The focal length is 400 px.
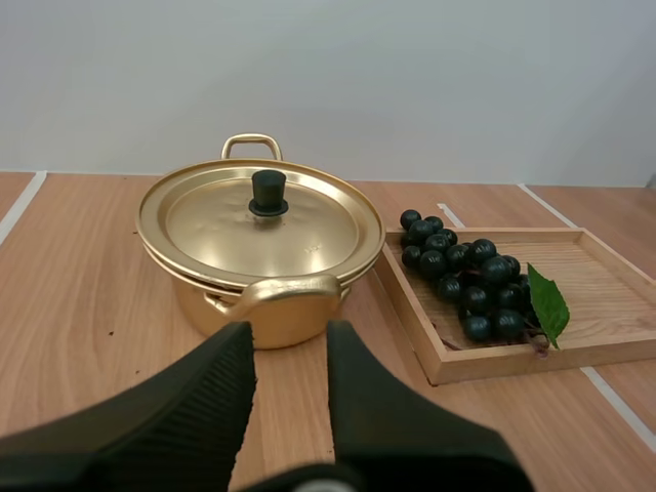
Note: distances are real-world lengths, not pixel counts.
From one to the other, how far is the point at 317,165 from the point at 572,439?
0.375 metres

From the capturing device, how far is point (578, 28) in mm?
470

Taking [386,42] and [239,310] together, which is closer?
[239,310]

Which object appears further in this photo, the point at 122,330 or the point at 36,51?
the point at 36,51

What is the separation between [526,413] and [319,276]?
17.3 cm

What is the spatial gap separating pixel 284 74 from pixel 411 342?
1.002 feet

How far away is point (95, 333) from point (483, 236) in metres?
0.352

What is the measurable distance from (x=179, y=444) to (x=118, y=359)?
0.210 meters

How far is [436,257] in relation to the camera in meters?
0.318

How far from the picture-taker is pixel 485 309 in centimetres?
28.4

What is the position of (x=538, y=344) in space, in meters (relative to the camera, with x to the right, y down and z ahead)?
(0.143, 0.071, 0.279)

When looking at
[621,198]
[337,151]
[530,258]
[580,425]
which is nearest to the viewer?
[580,425]

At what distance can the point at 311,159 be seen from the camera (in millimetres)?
490

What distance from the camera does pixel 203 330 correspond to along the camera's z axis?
0.267 m

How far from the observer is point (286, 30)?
0.399 meters

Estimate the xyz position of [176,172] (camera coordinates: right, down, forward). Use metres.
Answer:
(-0.120, -0.055, 0.302)

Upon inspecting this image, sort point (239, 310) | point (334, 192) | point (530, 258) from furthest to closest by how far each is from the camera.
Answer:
point (530, 258), point (334, 192), point (239, 310)

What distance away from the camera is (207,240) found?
24.7cm

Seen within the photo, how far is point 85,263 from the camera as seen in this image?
317 mm

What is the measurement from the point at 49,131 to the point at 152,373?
30.8 cm

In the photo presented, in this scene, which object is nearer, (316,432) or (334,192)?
(316,432)

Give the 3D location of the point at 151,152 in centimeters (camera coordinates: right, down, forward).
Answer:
(-20.3, -10.2, 43.8)

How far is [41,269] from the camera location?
0.305m
